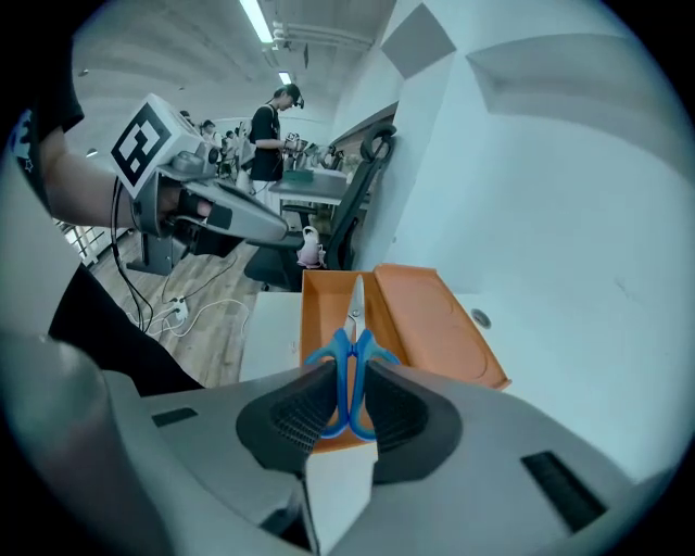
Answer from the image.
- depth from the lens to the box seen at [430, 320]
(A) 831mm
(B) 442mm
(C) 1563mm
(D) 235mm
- (D) 235mm
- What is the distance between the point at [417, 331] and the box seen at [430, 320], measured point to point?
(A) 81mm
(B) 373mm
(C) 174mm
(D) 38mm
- (D) 38mm
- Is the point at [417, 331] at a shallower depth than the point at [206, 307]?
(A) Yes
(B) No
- (A) Yes
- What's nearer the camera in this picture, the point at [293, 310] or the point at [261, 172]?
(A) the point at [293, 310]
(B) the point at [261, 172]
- (A) the point at [293, 310]
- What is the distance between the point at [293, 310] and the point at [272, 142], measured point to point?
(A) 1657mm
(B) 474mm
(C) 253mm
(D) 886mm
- (A) 1657mm
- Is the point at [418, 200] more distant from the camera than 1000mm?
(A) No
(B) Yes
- (A) No
